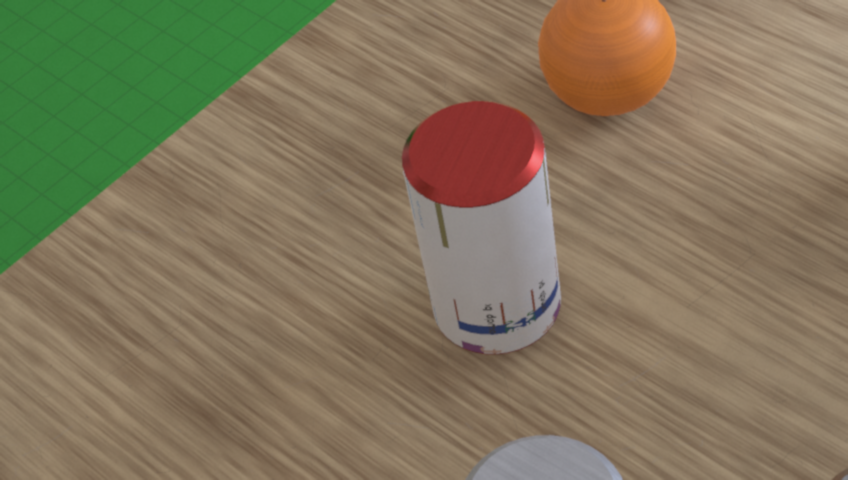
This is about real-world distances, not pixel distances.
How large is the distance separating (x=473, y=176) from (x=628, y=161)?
0.597 ft

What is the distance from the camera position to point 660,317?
78.1 centimetres

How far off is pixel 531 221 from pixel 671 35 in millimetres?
187

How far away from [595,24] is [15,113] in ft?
4.639

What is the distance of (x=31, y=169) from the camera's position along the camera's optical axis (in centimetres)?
201.0

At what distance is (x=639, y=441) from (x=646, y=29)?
0.229 metres

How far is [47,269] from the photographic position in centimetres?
85.8

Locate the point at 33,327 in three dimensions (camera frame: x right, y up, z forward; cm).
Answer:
(-21.1, -4.7, 83.2)

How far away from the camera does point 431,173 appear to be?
0.699 metres

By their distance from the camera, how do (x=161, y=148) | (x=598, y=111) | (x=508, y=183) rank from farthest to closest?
(x=161, y=148), (x=598, y=111), (x=508, y=183)

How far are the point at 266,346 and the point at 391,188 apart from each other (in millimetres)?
121

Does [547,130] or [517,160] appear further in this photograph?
[547,130]

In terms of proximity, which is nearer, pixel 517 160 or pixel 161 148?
pixel 517 160

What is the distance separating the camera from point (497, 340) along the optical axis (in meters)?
0.766

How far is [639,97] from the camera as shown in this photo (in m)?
0.841

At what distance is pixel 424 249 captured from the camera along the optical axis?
0.737 metres

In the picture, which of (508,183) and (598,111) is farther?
(598,111)

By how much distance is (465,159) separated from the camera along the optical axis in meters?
0.701

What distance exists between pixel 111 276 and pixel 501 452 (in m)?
0.326

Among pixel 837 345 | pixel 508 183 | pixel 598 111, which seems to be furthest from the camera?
pixel 598 111

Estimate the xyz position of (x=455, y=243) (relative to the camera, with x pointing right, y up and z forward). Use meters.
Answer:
(0.015, -0.002, 0.711)

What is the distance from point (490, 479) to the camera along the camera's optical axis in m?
0.593

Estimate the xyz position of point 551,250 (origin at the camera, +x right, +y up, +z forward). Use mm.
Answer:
(62, -5, 747)
